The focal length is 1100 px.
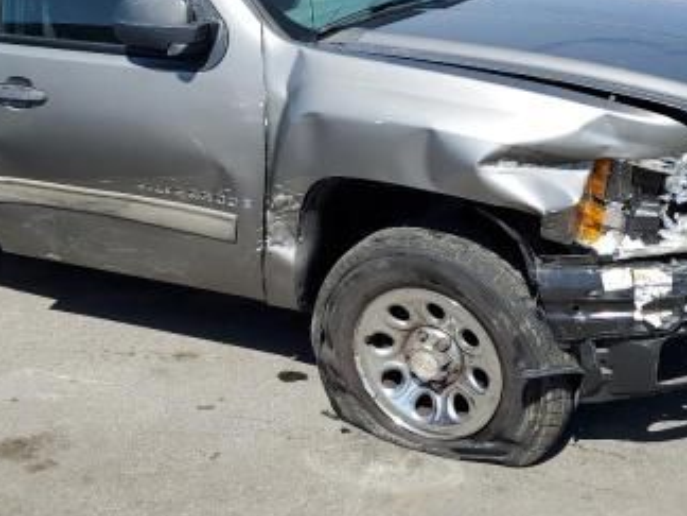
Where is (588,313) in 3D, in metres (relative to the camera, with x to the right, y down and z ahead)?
(0.69, 0.15, 3.22)

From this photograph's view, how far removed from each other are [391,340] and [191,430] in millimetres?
793

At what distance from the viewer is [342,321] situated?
3.64 meters

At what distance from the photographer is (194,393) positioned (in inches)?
163

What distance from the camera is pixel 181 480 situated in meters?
3.57

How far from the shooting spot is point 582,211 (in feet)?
10.3

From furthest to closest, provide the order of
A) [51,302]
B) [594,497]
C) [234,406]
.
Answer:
[51,302], [234,406], [594,497]

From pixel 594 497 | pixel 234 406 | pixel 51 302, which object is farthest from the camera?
pixel 51 302

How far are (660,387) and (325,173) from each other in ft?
3.83

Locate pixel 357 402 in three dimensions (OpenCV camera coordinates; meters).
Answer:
(0.04, 0.48, 3.74)

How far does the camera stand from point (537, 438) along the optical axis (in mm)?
3503

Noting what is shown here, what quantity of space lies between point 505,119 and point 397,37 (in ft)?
1.91

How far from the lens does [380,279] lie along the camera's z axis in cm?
351

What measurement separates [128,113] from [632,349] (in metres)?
1.83

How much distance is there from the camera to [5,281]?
17.5 ft

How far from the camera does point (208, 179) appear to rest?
373cm

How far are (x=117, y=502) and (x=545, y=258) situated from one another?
150 cm

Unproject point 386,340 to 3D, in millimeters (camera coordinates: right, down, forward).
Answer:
(139, 266, 3658)

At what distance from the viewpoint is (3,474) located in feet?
11.9

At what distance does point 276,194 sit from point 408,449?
3.08 feet

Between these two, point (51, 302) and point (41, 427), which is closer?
point (41, 427)

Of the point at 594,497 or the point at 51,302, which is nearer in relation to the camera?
the point at 594,497

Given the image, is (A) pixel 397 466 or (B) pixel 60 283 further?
(B) pixel 60 283
